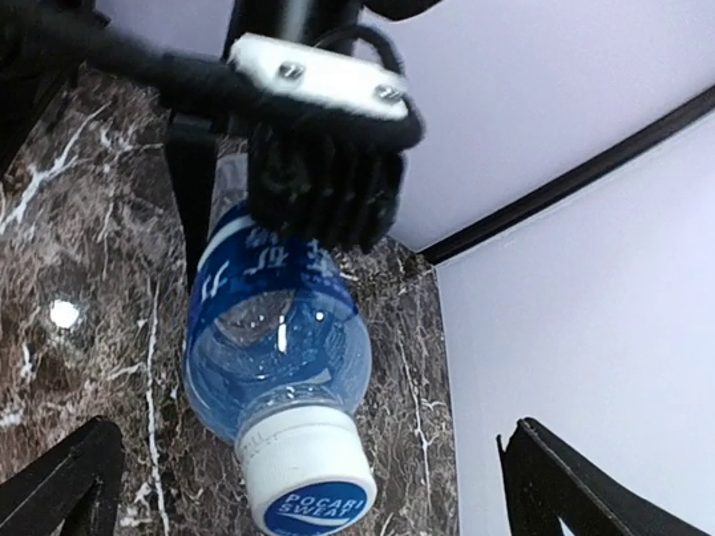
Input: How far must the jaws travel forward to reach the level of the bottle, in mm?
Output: Around 30 mm
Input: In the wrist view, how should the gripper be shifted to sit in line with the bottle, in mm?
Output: Left 10 mm and up 2 mm
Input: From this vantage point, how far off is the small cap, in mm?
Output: Around 89 mm
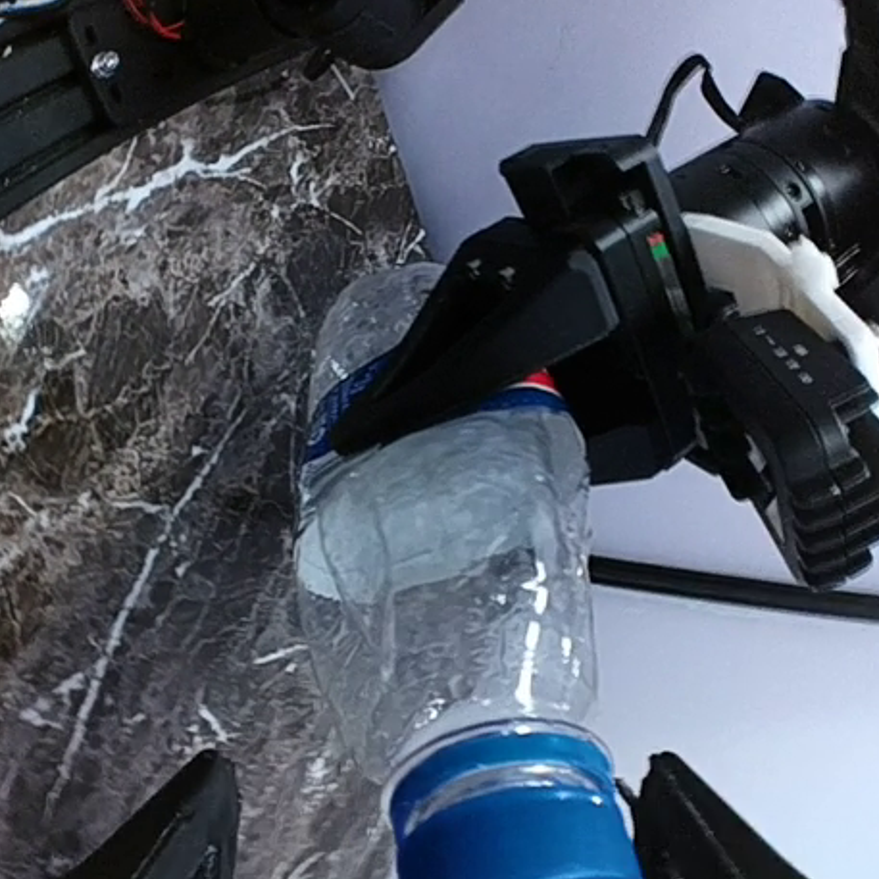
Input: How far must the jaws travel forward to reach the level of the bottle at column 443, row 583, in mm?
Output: Around 21 mm
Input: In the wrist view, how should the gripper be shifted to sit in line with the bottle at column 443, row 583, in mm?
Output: Right 1 mm and up 25 mm
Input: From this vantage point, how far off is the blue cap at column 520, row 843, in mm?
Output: Around 62 mm
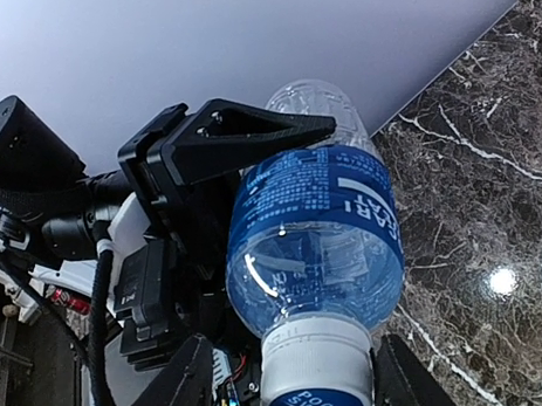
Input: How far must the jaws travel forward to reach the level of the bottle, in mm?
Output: Around 33 mm
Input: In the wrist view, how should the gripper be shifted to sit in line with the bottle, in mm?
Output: Right 7 mm and up 6 mm
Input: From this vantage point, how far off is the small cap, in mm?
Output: Around 83 mm
